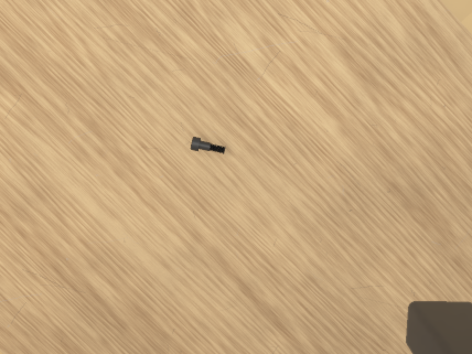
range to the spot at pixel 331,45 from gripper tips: 29.5 centimeters.
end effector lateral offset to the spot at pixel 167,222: Left 3.5 centimeters.
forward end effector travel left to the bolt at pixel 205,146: 26.9 centimeters.
